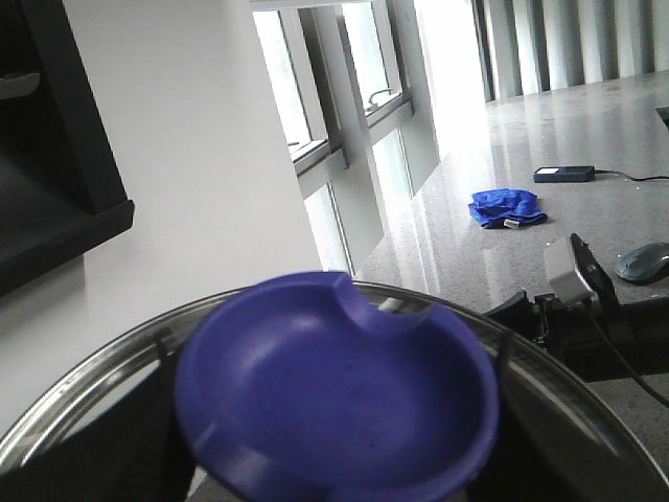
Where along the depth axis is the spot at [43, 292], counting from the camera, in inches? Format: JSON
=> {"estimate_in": 15.4}
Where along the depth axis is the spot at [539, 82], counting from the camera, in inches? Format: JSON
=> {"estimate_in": 90.9}
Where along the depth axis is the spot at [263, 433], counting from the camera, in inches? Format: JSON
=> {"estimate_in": 3.9}
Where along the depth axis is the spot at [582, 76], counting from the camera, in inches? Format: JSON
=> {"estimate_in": 88.6}
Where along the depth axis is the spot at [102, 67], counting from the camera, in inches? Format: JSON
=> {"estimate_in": 18.0}
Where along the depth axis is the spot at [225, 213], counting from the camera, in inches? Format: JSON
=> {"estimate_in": 24.1}
